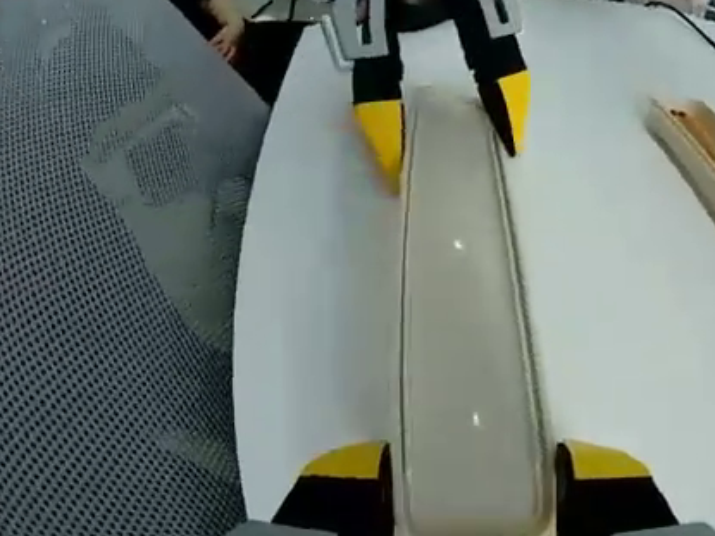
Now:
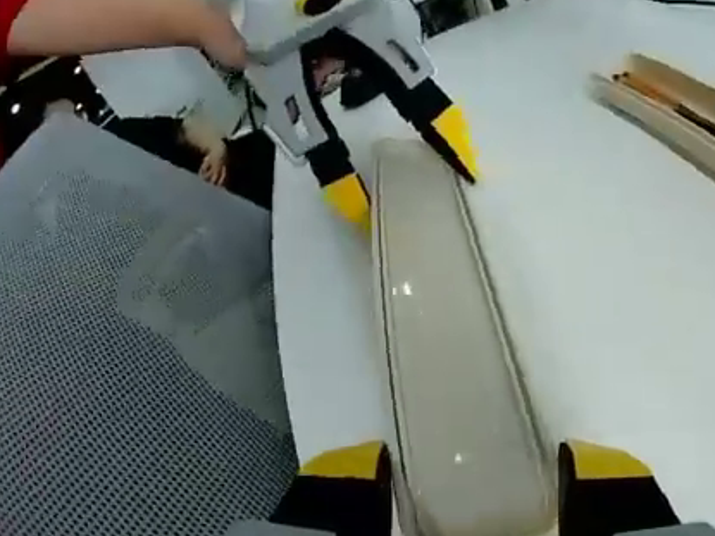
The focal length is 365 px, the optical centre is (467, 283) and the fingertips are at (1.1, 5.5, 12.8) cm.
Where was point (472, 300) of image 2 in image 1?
[495, 270]
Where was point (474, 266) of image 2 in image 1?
[502, 237]
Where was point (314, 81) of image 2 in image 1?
out of view
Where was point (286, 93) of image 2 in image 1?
out of view
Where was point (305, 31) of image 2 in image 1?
out of view
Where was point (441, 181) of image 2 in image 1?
[480, 144]
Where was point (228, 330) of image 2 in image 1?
[184, 219]
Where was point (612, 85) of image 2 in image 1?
[668, 118]
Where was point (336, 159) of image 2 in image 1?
[388, 78]
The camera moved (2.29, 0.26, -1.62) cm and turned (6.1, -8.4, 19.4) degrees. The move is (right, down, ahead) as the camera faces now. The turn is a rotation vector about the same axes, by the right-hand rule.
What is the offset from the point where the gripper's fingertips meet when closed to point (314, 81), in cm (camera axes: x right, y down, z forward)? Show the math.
In image 1: out of view, so can't triangulate
Depth by eye ≈ 16.7 cm
Right of the camera ≈ -8.5 cm
Down from the camera ≈ -11.1 cm
Offset = (right, down, depth) − fingertips = (-8.5, -11.1, 16.7) − (1.1, 5.5, 12.8) = (-9.6, -16.6, 3.9) cm
Between the fingers? no
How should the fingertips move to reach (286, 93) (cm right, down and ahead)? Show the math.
In image 1: out of view, so can't triangulate
Depth by eye ≈ 15.6 cm
Right of the camera ≈ -9.5 cm
Down from the camera ≈ -9.9 cm
Offset = (right, down, depth) − fingertips = (-9.5, -9.9, 15.6) − (1.1, 5.5, 12.8) = (-10.6, -15.4, 2.8) cm
Between the fingers? no
